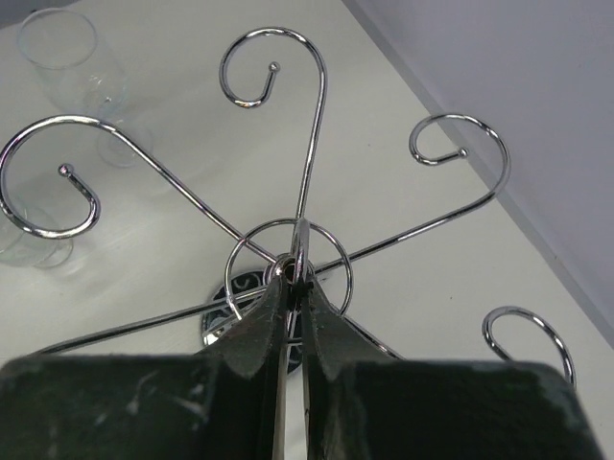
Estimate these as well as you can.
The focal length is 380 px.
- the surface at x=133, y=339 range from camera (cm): 45
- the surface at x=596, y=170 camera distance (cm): 46
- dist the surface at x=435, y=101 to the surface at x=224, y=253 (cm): 41
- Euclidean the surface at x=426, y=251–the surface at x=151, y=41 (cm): 50
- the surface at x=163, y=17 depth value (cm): 56
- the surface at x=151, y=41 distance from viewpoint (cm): 55
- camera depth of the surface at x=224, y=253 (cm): 49
